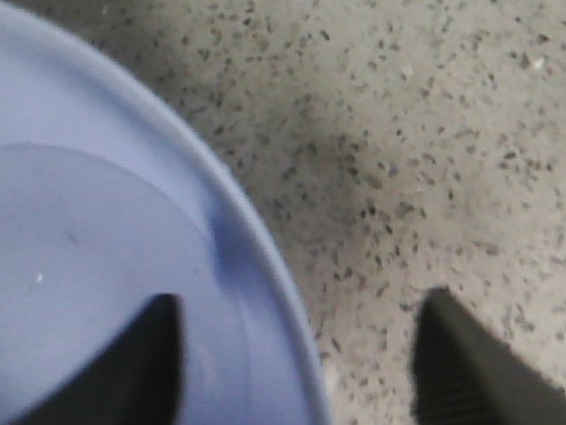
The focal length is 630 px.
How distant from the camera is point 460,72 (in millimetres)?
152

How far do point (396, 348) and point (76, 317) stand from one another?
0.256 ft

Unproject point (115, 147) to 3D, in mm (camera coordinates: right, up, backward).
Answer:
(-39, 15, -150)

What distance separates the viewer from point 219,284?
15.2cm

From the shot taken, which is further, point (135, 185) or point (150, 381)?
point (135, 185)

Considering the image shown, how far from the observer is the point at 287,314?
148mm

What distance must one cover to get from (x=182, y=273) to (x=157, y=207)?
17 millimetres

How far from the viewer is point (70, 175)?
154 mm

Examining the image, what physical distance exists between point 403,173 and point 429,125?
1.3 centimetres

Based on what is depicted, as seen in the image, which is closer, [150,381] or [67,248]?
[150,381]

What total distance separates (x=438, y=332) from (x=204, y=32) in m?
0.10

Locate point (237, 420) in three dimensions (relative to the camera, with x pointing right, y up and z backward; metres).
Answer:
(-0.010, -0.048, -0.151)

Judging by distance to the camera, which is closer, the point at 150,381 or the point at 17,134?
the point at 150,381

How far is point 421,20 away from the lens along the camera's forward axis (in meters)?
0.15

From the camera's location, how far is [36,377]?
0.526 feet

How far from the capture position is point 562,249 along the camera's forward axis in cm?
15.1

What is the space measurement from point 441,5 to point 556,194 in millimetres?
54

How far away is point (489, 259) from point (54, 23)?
0.410ft

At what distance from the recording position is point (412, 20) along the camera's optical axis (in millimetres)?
154

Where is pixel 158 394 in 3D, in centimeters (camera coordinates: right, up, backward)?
(-1.8, -2.6, -9.6)

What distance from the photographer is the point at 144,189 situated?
15.2cm
